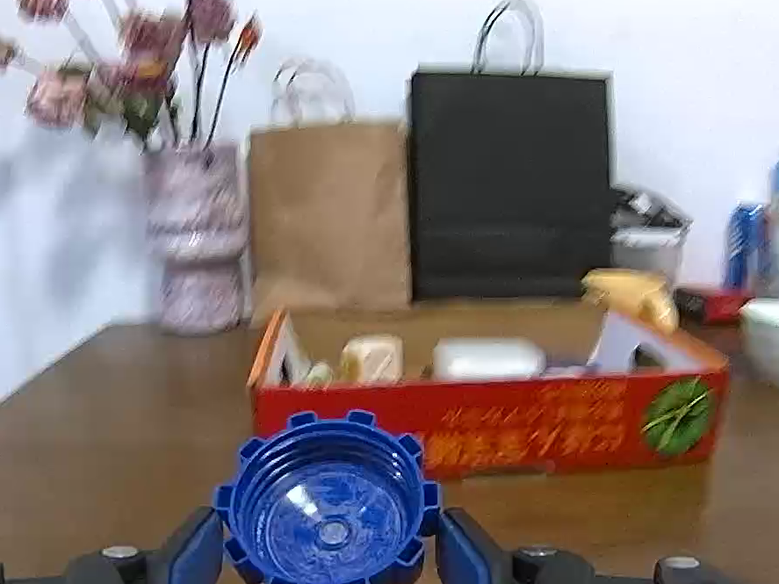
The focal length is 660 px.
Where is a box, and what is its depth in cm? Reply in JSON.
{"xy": [645, 400], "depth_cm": 40.4}
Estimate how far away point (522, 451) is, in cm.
41.3
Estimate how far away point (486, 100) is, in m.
0.74
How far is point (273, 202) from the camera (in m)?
0.85
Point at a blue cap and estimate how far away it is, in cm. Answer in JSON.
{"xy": [328, 511], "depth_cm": 15.5}
